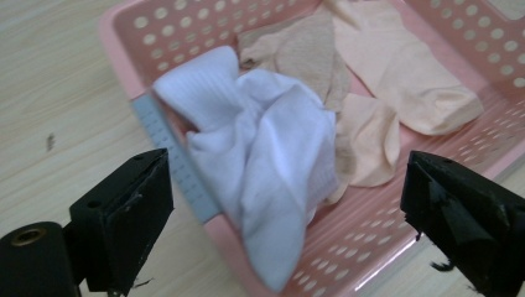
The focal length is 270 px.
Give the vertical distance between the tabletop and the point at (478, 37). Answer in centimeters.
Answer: 2.8
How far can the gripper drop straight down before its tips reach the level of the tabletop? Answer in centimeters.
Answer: 11.1
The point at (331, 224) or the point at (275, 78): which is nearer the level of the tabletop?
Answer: point at (331, 224)
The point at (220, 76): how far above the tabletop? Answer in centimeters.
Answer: 7.1
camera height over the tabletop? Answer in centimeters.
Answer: 22.1
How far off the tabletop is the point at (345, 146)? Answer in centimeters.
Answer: 1.7
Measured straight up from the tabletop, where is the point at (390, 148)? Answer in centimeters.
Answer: 1.5
